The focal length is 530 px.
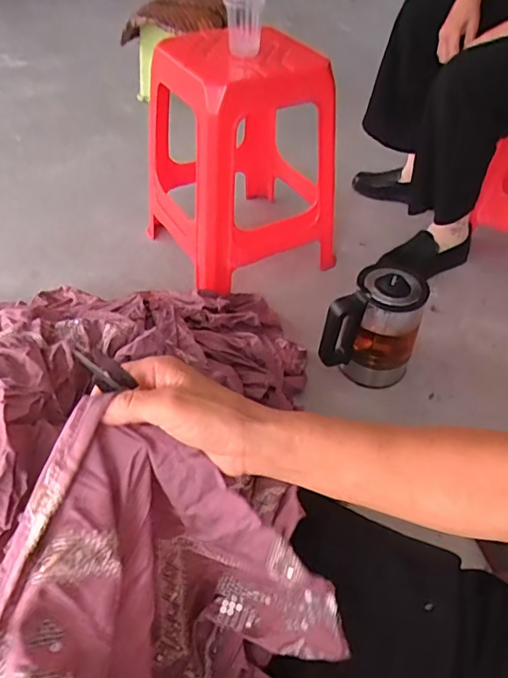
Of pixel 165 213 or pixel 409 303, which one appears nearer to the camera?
pixel 409 303

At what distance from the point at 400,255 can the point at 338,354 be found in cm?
36.3

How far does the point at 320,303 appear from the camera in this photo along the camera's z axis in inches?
46.71

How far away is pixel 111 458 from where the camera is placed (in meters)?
0.32

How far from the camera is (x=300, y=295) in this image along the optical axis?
1.17m

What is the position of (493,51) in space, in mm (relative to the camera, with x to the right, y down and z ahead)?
(407, -489, 899)

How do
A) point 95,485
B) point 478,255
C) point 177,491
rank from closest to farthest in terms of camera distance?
point 95,485
point 177,491
point 478,255

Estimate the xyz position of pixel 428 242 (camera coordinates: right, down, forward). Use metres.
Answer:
(0.387, -0.214, 1.173)

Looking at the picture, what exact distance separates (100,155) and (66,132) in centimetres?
12.8

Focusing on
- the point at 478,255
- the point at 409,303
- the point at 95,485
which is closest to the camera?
the point at 95,485

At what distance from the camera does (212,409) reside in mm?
313

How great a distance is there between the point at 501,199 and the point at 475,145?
14.9 cm

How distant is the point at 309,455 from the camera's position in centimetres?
32.7

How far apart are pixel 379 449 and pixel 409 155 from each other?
1.13 meters

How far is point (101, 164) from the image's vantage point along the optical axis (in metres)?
1.50

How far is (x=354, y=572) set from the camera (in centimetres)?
48.8

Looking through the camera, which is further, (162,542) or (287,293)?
(287,293)

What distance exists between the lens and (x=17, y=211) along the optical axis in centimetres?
129.1

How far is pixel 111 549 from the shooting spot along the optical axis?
0.30 meters

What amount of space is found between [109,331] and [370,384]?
1.596 feet

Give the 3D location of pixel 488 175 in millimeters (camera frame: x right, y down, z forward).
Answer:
(478, -333, 1080)

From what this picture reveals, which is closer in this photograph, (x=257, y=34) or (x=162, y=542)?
(x=162, y=542)

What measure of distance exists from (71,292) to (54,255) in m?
0.23
